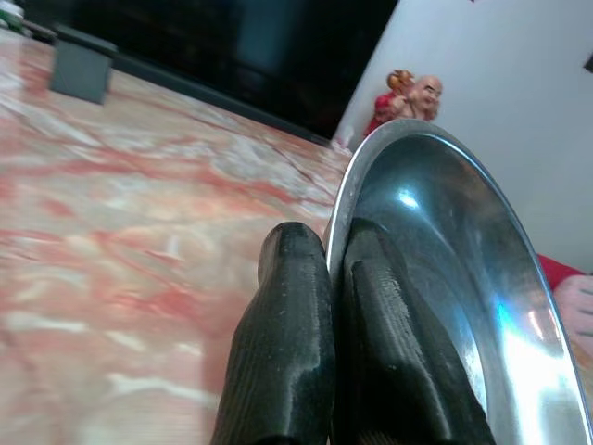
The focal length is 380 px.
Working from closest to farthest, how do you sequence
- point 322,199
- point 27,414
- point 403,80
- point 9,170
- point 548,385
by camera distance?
point 27,414
point 548,385
point 9,170
point 322,199
point 403,80

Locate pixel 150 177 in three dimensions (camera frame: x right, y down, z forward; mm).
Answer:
(-156, -46, 389)

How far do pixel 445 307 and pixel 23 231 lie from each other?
10.61 inches

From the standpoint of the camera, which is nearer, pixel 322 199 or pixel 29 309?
pixel 29 309

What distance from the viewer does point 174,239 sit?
0.312 metres

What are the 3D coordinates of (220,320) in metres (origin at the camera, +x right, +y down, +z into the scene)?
(-0.054, 0.067, 0.255)

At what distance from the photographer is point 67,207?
11.46 inches

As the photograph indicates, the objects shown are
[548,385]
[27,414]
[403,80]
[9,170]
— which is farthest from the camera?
[403,80]

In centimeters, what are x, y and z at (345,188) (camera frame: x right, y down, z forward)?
(1.2, -0.9, 10.0)

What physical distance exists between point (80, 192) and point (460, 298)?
0.303 meters

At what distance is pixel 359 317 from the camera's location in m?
0.065

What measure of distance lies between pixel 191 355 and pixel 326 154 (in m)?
0.643

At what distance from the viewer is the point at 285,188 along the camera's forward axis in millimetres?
523

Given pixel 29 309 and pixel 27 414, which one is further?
pixel 29 309

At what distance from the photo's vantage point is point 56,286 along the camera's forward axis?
8.81 inches

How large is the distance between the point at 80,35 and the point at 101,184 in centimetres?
28.3

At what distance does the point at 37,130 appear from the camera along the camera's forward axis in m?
0.378

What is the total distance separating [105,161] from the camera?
1.239 feet

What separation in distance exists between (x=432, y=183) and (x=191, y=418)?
168 millimetres

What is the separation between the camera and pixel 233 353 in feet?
0.206

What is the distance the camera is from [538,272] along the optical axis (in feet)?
0.672

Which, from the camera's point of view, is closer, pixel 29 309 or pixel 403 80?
pixel 29 309

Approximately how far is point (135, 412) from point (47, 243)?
13.9 cm
